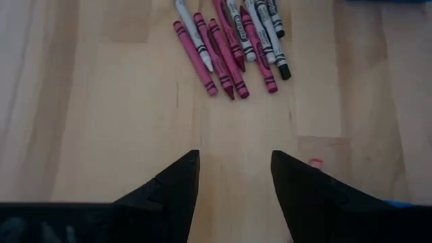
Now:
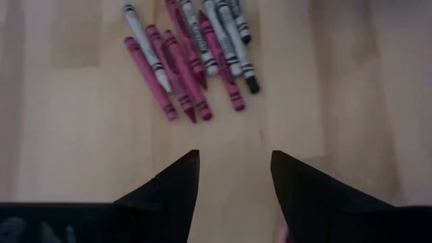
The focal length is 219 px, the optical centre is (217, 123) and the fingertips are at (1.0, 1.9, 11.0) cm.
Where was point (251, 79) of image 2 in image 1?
[283, 67]
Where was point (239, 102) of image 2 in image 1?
[272, 85]
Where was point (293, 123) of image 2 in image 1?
[317, 108]
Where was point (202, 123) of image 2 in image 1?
[240, 101]
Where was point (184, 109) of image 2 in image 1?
[224, 87]
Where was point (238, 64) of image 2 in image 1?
[273, 53]
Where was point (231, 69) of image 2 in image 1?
[267, 57]
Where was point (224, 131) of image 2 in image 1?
[258, 109]
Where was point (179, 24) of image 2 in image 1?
[223, 15]
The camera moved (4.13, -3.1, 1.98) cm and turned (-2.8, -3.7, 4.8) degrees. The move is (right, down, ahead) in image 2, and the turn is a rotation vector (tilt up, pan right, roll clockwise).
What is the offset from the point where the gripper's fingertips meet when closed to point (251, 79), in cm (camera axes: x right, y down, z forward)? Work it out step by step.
In image 1: (283, 67)
Lens distortion: small
Corrected for the turn = (283, 67) rotated by (2.8, 3.7, -4.8) degrees = (294, 48)
Shift in x = 294 - 251 = 43 px
Pixels from centre = 294 - 217 = 77 px
Depth = (focal length * move right - pixels from centre * move ahead) / shift = (219 * 4.13 - 77 * 1.98) / 43 = (904.47 - 152.46) / 43 = 752.01 / 43 = 17.5 cm
Right of the camera = (x - centre x) * depth / focal length = (251 - 217) * 17.5 / 219 = 2.7 cm
Down from the camera = (y - centre y) * depth / focal length = (79 - 123) * 17.5 / 219 = -3.5 cm
Offset = (right, down, depth) - fingertips = (2.7, -3.5, 17.5) - (1.0, 1.9, 11.0) = (1.7, -5.4, 6.5) cm
If I closed now, would that point be between the fingertips? no
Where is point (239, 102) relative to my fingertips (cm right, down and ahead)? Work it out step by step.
In image 1: (272, 85)
Lens distortion: small
Corrected for the turn = (272, 85) rotated by (2.8, 3.7, -4.8) degrees = (284, 68)
Shift in x = 284 - 239 = 45 px
Pixels from centre = 284 - 217 = 67 px
Depth = (focal length * move right - pixels from centre * move ahead) / shift = (219 * 4.13 - 67 * 1.98) / 45 = (904.47 - 132.66) / 45 = 771.81 / 45 = 17.2 cm
Right of the camera = (x - centre x) * depth / focal length = (239 - 217) * 17.2 / 219 = 1.7 cm
Down from the camera = (y - centre y) * depth / focal length = (102 - 123) * 17.2 / 219 = -1.6 cm
Offset = (right, down, depth) - fingertips = (1.7, -1.6, 17.2) - (1.0, 1.9, 11.0) = (0.7, -3.5, 6.2) cm
If I closed now, would that point be between the fingertips? no
